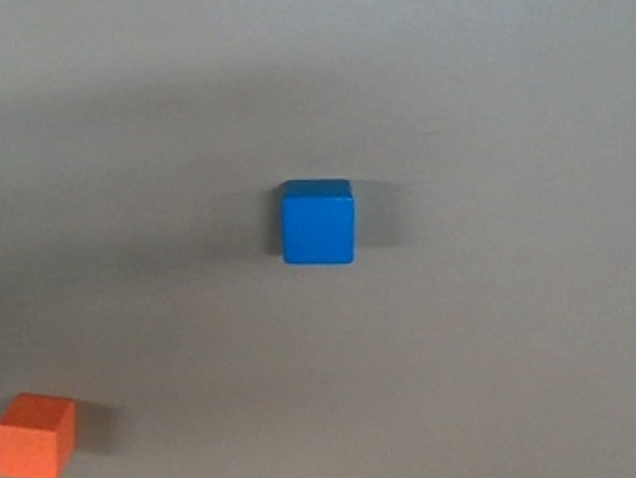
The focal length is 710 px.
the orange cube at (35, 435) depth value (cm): 56
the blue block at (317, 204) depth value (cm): 48
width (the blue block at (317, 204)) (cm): 5
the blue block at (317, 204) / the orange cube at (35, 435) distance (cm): 29
